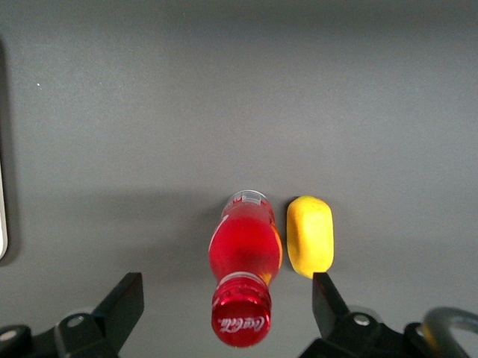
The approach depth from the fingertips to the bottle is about 16 mm.
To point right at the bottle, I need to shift 11 mm right and 12 mm up.
